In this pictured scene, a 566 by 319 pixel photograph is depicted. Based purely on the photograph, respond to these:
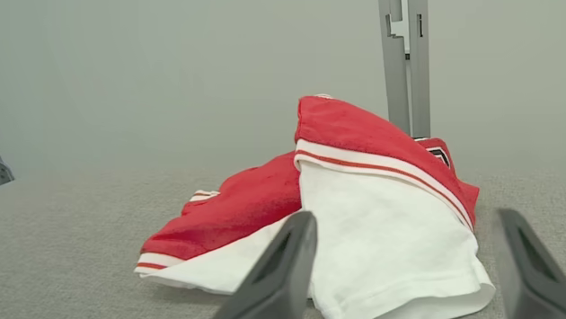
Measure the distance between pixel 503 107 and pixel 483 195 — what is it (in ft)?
1.221

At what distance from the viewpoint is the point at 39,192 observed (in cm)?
61.3

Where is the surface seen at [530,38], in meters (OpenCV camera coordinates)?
(0.382, -0.193, 0.637)

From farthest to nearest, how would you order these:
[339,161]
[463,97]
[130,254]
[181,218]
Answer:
[463,97], [130,254], [181,218], [339,161]

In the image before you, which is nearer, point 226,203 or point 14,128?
point 226,203

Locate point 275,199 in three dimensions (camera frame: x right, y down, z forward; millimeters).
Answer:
(-4, 29, 329)

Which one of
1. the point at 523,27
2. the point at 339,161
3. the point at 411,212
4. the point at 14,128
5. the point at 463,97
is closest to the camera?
the point at 411,212

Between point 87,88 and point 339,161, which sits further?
point 87,88

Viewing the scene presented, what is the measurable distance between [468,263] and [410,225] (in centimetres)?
4.6

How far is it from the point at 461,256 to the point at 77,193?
0.463 metres

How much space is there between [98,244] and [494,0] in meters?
0.616

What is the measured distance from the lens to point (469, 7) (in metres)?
0.661

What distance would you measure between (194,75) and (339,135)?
64.3 cm

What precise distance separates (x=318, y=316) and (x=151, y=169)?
378 mm

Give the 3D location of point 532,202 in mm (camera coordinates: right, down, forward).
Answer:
(225, 38, 364)

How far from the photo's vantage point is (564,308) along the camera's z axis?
66 millimetres

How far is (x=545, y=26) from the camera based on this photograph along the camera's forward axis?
2.040 ft

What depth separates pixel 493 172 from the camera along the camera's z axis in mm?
442

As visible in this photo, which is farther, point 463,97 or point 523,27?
point 463,97

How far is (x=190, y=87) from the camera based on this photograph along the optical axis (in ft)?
3.071

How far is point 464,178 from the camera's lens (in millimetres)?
442

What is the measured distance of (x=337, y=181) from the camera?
1.018 ft

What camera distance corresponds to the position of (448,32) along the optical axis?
0.687m
